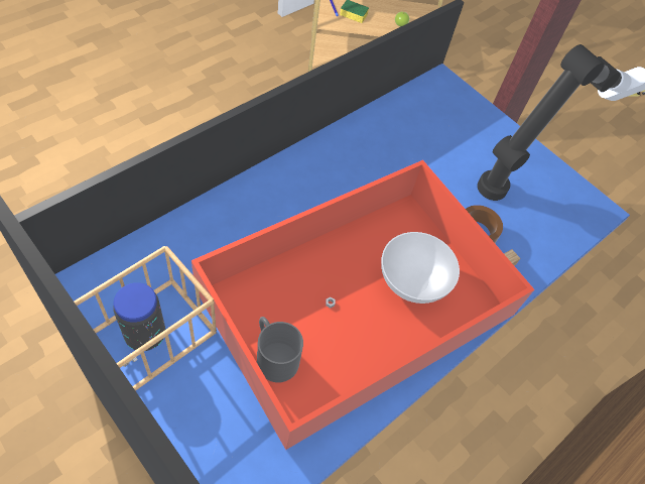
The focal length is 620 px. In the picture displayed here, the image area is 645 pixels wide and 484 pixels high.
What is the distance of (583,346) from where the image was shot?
215.7 centimetres

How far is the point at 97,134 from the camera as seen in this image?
2438mm

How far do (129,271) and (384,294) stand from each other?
1.820ft

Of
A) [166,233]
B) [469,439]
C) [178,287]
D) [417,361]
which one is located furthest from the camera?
[469,439]

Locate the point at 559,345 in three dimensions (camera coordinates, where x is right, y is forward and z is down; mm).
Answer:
(829, 2149, 361)

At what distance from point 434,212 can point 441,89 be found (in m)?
0.481

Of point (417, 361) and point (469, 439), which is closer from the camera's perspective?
point (417, 361)

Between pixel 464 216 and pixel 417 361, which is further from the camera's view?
pixel 464 216

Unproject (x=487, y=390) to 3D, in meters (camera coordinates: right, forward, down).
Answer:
(0.543, 2.027, 0.490)

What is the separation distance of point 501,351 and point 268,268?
1074mm

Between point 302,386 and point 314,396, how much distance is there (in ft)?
0.105

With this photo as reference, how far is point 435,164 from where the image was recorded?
1628 millimetres

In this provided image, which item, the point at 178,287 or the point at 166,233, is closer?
the point at 178,287

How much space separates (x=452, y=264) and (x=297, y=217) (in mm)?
367

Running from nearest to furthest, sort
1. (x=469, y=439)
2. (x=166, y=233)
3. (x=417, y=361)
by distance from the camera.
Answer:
(x=417, y=361) → (x=166, y=233) → (x=469, y=439)

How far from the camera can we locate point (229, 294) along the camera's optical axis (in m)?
1.348

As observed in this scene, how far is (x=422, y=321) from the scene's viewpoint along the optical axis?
136.5 centimetres

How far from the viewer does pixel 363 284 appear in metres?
1.399

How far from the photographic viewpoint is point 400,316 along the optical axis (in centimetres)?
136.6

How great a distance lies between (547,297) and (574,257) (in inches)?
30.91

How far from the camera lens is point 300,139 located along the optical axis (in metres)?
1.629

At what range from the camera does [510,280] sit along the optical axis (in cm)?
134.5

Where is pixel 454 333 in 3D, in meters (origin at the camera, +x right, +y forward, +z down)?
(0.262, 1.226, 0.182)
